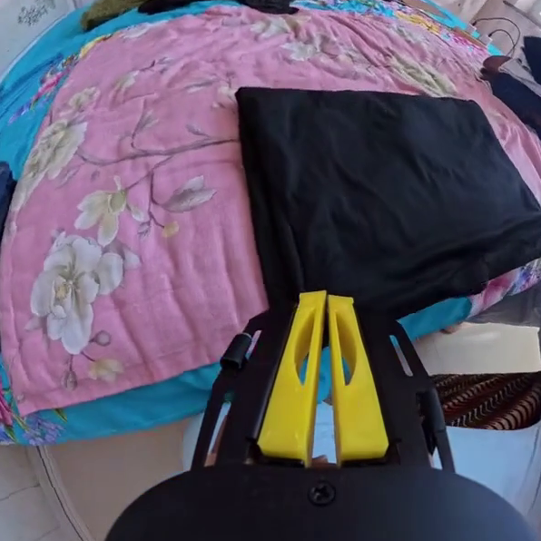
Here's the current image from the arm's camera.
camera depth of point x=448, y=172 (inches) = 11.3
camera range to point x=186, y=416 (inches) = 10.0
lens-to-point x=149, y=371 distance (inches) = 8.8
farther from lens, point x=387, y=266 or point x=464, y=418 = point x=464, y=418
